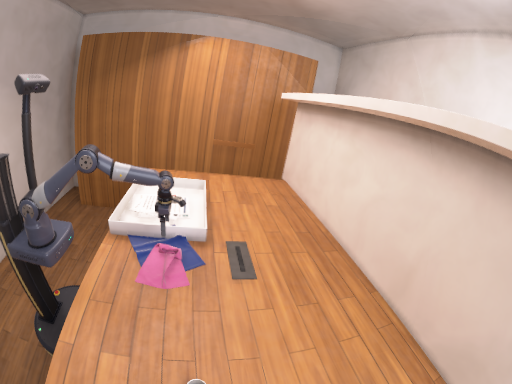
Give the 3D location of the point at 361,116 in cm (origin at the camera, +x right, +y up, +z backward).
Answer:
(67.1, 48.0, -127.1)

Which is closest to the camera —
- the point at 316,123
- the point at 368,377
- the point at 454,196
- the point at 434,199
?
the point at 368,377

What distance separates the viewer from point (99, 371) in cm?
42.1

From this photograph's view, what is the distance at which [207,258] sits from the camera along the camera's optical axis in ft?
3.556

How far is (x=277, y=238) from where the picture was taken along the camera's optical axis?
4.500 feet

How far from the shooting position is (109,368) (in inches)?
17.58

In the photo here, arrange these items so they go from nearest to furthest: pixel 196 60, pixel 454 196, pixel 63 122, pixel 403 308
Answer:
pixel 454 196 < pixel 403 308 < pixel 196 60 < pixel 63 122

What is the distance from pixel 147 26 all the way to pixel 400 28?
10.063 feet

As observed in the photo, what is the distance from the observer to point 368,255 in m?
1.138

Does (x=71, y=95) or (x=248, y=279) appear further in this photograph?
(x=71, y=95)

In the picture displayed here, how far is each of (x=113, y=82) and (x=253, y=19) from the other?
197.4 centimetres

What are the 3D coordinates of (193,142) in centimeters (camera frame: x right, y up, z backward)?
(-72.4, 57.3, -250.0)

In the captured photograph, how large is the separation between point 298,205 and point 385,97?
1645mm

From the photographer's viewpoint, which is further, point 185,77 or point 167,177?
point 185,77

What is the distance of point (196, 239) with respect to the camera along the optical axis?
1.188 metres

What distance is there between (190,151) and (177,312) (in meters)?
2.074

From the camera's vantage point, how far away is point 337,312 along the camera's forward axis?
86.8 centimetres

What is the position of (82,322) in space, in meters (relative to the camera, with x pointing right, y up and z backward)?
(-0.637, -0.479, -0.554)

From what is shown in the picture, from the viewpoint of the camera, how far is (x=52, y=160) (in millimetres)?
2139

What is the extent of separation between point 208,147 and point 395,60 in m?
2.426

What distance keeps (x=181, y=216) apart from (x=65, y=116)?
8.941 feet

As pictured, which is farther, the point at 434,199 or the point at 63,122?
the point at 63,122

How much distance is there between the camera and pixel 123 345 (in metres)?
0.544
